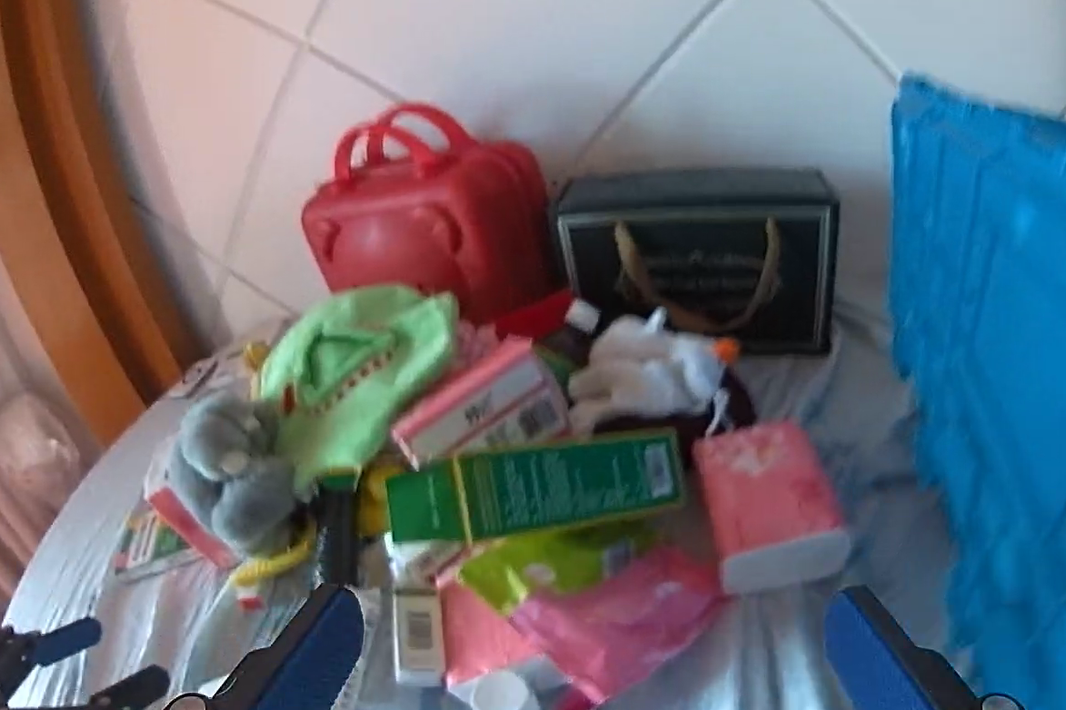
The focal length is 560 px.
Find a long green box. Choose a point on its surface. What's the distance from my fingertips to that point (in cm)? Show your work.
Where the fingertips would meet: pixel (598, 579), depth ≈ 12.9 cm
Long green box: pixel (533, 488), depth ≈ 31.7 cm
Forward = object depth − fingertip depth = 31.7 − 12.9 = 18.8 cm
Right of the fingertips ≈ -3.5 cm
Down from the fingertips ≈ -0.1 cm
Total distance = √(forward² + right² + down²) = √(18.8² + (-3.5)² + (-0.1)²) = 19.1 cm
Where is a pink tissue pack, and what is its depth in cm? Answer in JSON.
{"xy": [770, 506], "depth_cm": 35.1}
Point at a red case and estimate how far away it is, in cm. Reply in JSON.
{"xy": [424, 215], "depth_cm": 50.4}
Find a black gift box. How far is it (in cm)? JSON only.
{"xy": [697, 251], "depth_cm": 50.6}
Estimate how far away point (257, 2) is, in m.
0.498
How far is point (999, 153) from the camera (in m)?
0.188
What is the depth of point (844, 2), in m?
0.464
